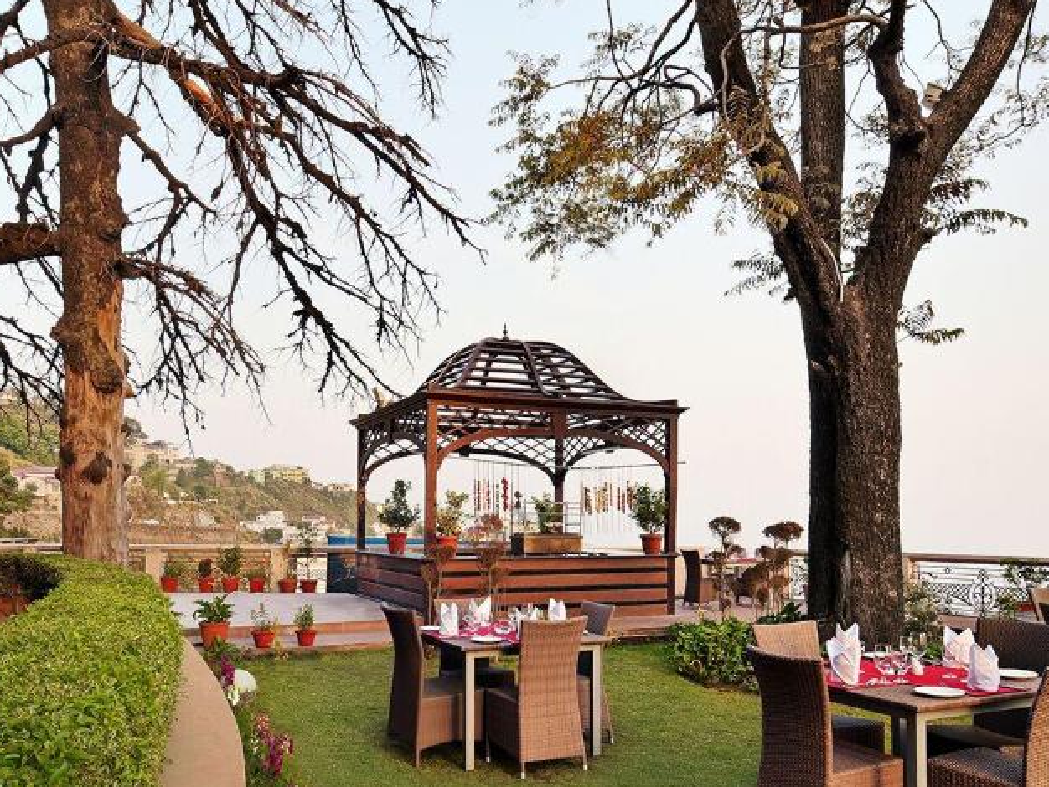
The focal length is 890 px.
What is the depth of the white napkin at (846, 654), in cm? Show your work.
Edges: (840, 627), (850, 685)
True size ≈ 31.1 cm
Size in the image = √((850 − 840)² + (685 − 627)²) = 59 px
Distance from the camera = focal length × true size ÷ size in the image = 890 × 31.1 ÷ 59 = 469.1 cm
